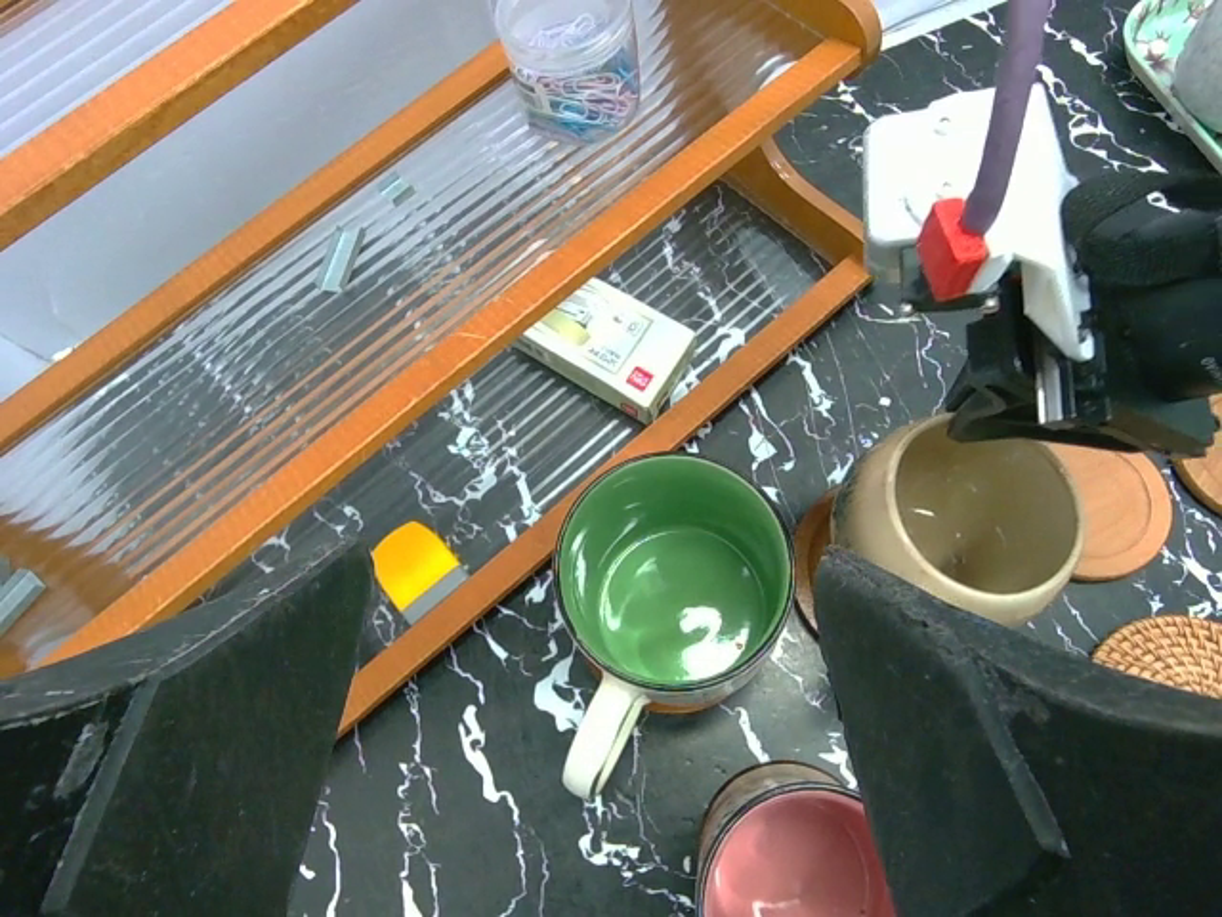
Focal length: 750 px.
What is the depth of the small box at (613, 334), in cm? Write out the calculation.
Real span ≈ 6.2 cm
Endpoints: (583, 388), (634, 298)
Apparent span = √((634 − 583)² + (388 − 298)²) = 103 px
Distance = focal length × real span ÷ apparent span = 750 × 6.2 ÷ 103 = 45.1 cm
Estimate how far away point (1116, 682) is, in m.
0.079
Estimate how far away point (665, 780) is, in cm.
39.3
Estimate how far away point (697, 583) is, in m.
0.407
